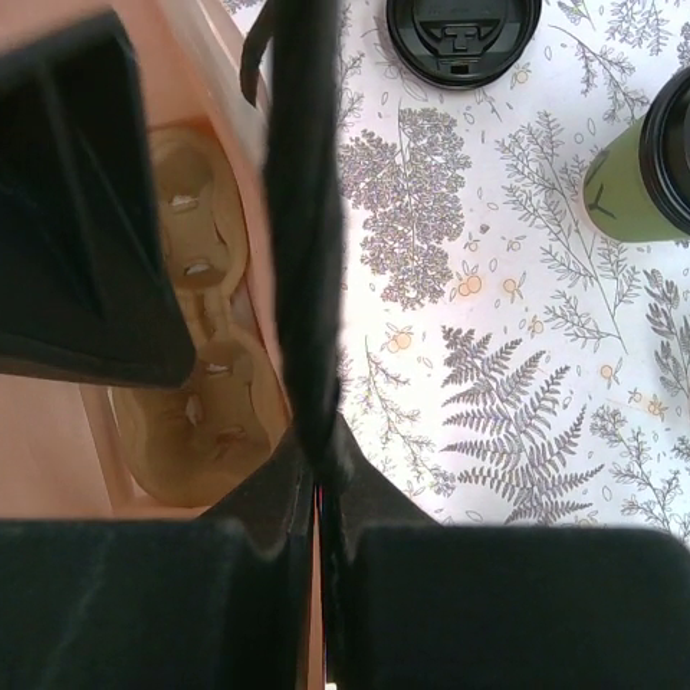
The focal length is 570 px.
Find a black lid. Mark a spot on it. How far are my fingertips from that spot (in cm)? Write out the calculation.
Where the fingertips would meet: pixel (320, 424), depth ≈ 14.9 cm
Black lid: pixel (460, 43), depth ≈ 35.0 cm
Forward = object depth - fingertip depth = 35.0 - 14.9 = 20.1 cm
Right of the fingertips ≈ 8.6 cm
Down from the fingertips ≈ -21.1 cm
Straight-line distance = √(forward² + right² + down²) = √(20.1² + 8.6² + (-21.1)²) = 30.4 cm
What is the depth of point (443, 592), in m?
0.032
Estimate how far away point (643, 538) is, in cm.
3.4
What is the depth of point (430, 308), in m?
0.376
